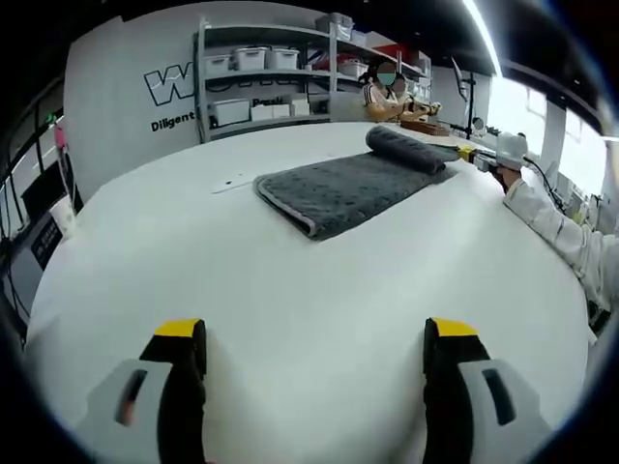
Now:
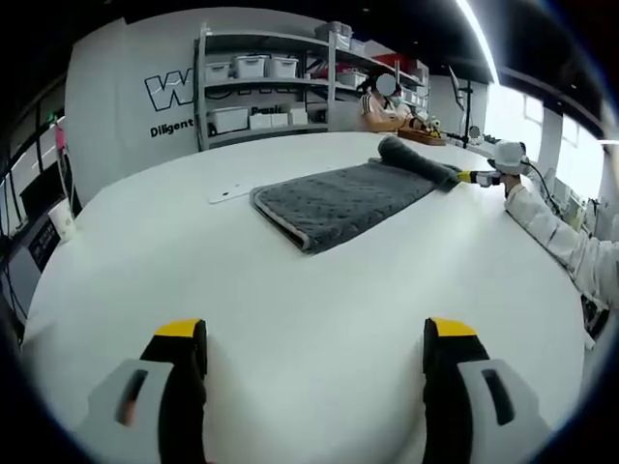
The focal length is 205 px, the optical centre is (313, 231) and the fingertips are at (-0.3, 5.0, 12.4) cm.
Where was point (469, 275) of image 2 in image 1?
[472, 268]
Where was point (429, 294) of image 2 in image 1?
[430, 288]
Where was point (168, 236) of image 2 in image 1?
[170, 227]
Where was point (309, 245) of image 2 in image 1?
[316, 231]
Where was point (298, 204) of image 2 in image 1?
[303, 191]
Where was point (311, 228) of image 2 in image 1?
[318, 214]
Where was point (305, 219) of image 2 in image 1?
[311, 206]
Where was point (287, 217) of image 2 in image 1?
[293, 204]
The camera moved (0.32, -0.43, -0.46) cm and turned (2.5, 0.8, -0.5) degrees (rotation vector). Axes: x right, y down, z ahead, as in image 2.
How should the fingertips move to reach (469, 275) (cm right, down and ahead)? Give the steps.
Same point in image 1: (472, 268)
Lens distortion: too large to triangulate
Estimated depth ≈ 16.2 cm
Right of the camera ≈ 16.1 cm
Down from the camera ≈ 4.6 cm
From the fingertips = (right, down, depth) − fingertips = (16.1, 4.6, 16.2) − (-0.3, 5.0, 12.4) = (16.4, -0.4, 3.8) cm
Would closing now pinch that exact spot? no
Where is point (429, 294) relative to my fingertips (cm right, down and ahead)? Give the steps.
Same point in image 1: (430, 288)
Lens distortion: too large to triangulate
Estimated depth ≈ 14.9 cm
Right of the camera ≈ 10.0 cm
Down from the camera ≈ 5.4 cm
From the fingertips = (right, down, depth) − fingertips = (10.0, 5.4, 14.9) − (-0.3, 5.0, 12.4) = (10.3, 0.4, 2.5) cm
Would closing now pinch that exact spot? no
